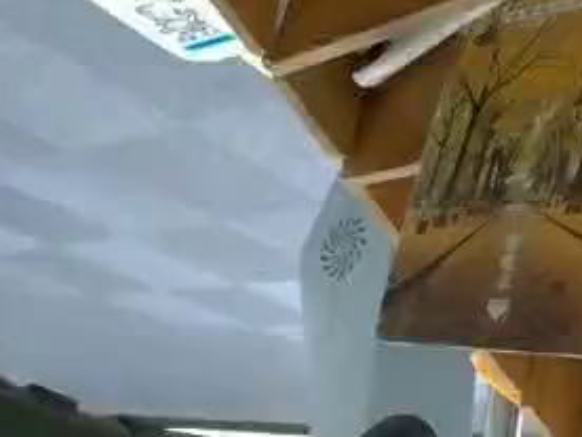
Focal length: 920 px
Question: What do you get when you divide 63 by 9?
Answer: Dividing 63 by 9 gives 7.

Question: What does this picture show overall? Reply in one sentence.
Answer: It is a tilted view of a pale grey surface with patches of light, a grey panel with a swirl of small openings, some brown angular pieces with pale edges, and a printed autumn scene of trees along a road.

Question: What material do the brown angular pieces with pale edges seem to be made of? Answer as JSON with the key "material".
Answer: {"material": "wood"}

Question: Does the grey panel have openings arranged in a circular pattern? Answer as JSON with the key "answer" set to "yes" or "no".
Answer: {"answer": "yes"}

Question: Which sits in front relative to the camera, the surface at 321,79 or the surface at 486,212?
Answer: the surface at 486,212

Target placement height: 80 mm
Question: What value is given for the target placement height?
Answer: 80 mm

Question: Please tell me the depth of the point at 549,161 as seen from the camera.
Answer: 0.142 meters

